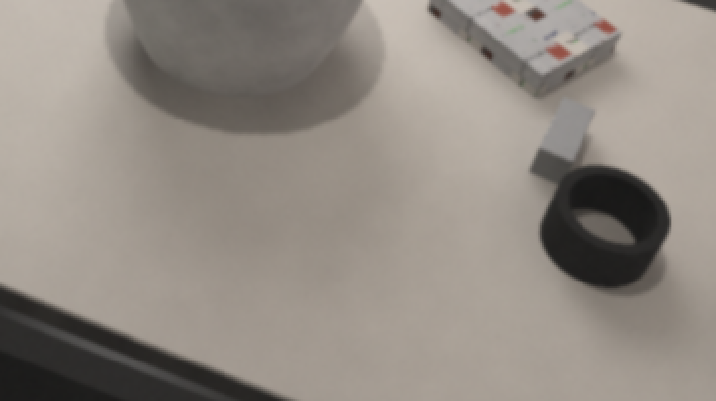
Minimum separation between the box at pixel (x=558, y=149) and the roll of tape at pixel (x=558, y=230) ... 0.7 inches
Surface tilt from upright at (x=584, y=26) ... 90 degrees
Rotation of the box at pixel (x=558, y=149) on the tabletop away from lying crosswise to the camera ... 66 degrees
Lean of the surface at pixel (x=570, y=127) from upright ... 90 degrees
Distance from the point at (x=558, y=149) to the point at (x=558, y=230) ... 3.8 inches
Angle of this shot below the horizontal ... 48 degrees
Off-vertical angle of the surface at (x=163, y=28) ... 11 degrees
